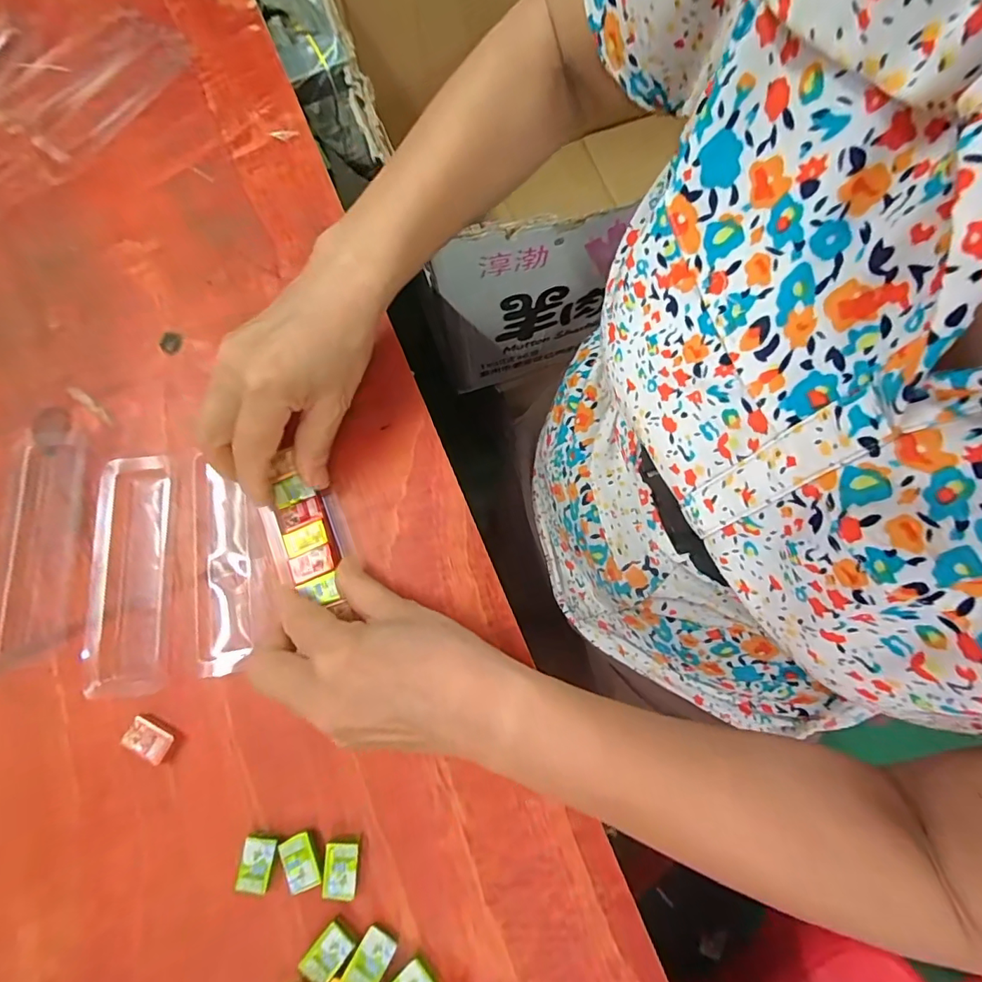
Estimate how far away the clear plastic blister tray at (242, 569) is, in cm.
29.2
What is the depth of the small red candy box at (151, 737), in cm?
26.9
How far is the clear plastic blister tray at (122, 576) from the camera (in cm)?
28.9
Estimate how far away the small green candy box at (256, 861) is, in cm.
25.4
